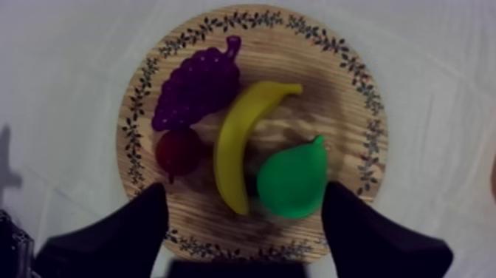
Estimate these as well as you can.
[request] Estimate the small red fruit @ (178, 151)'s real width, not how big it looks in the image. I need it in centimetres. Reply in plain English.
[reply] 5.2 cm
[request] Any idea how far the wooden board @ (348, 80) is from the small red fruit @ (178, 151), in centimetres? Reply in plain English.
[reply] They're about 19.3 cm apart.
